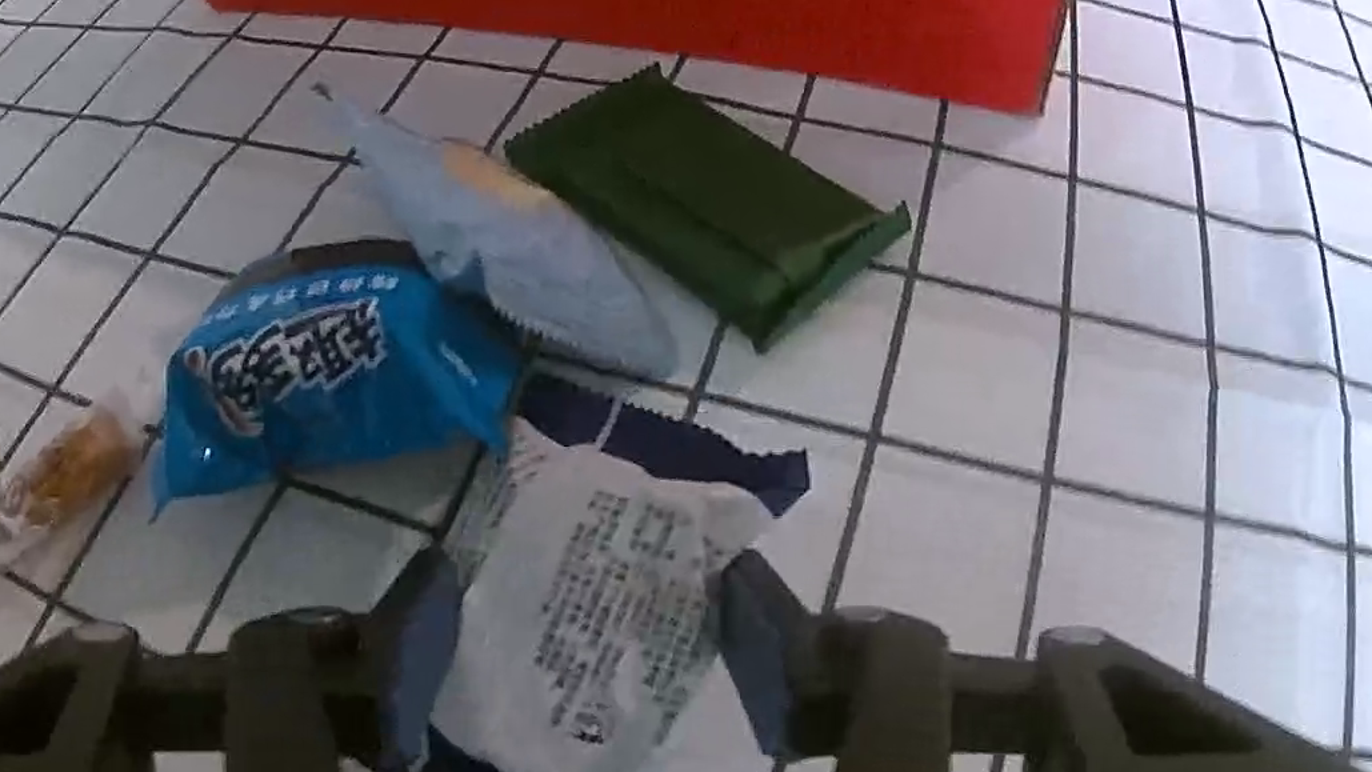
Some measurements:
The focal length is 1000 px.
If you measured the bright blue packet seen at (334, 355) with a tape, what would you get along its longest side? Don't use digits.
seven centimetres
